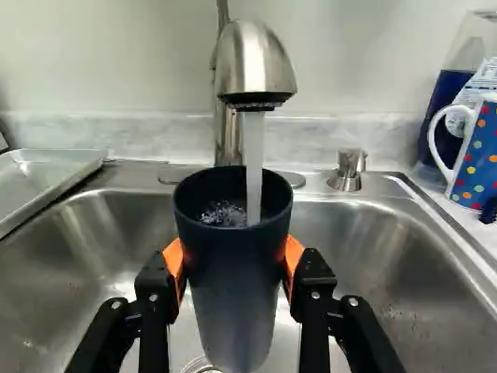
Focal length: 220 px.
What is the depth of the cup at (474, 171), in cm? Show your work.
True span: about 13.5 cm
Opposite edges: (474, 109), (474, 209)
Span in the image = 209 - 109 = 100 px
Distance = focal length * true span / span in the image = 220 * 13.5 / 100 = 29.7 cm
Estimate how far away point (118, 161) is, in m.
0.474
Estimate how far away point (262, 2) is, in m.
0.342
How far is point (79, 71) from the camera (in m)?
0.427
